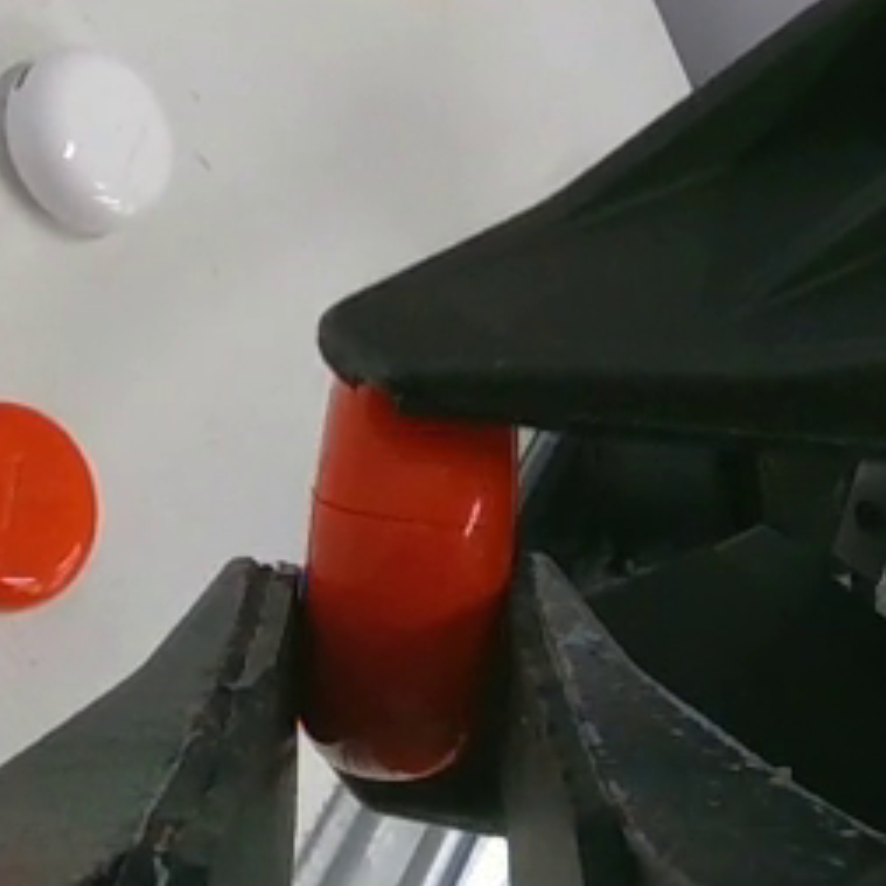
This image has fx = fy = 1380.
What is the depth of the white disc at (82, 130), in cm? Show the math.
Physical size ≈ 4.8 cm
Edge pixels: (56, 50), (116, 229)
Apparent size = √((116 - 56)² + (229 - 50)²) = 189 px
Distance from the camera = focal length · physical size / apparent size = 1380 · 4.8 / 189 = 35.0 cm
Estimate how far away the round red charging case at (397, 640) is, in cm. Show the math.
Physical size ≈ 3.7 cm
Edge pixels: (376, 781), (430, 421)
Apparent size = √((430 - 376)² + (781 - 421)²) = 364 px
Distance from the camera = focal length · physical size / apparent size = 1380 · 3.7 / 364 = 14.0 cm
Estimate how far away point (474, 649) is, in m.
0.13
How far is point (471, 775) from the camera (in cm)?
15.4
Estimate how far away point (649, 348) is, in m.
0.12
